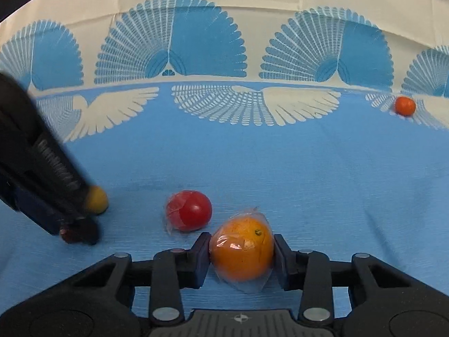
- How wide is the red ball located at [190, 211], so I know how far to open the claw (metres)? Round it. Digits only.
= 0.03
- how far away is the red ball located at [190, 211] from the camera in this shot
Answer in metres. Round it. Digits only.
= 0.17
